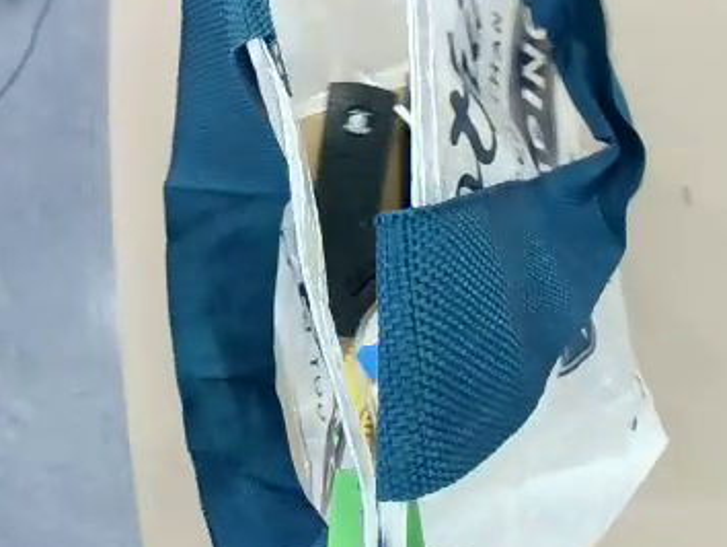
Estimate how far from the lens point <40, 87> is. I need it in m. Number only.
Answer:
1.50
Estimate, in the real 3D scene, the distance from point <5, 529> to point <649, 87>. I need it in m. Number only.
Answer:
1.68
Report the depth value at point <15, 95>. I need it in m. Number only.
Answer:
1.52
